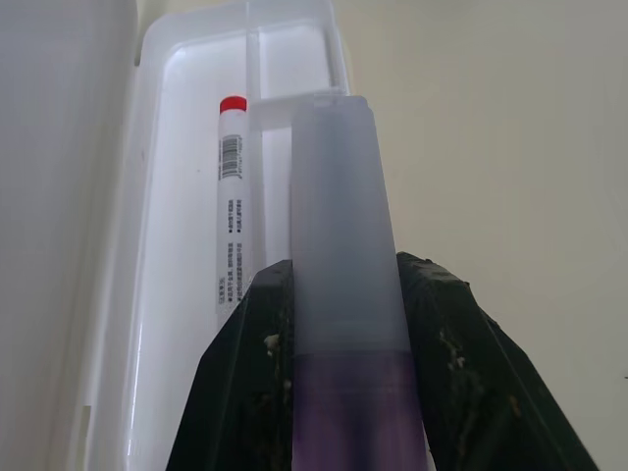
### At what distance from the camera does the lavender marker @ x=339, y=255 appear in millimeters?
91 millimeters

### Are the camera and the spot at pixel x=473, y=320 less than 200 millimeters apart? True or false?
True

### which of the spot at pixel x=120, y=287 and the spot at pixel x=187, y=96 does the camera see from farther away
The spot at pixel x=187, y=96

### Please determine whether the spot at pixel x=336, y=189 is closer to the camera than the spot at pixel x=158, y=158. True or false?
True

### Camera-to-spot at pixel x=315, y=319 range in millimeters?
83 millimeters

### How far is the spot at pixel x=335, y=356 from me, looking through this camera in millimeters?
78 millimeters

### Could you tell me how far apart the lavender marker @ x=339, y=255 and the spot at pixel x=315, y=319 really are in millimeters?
16 millimeters

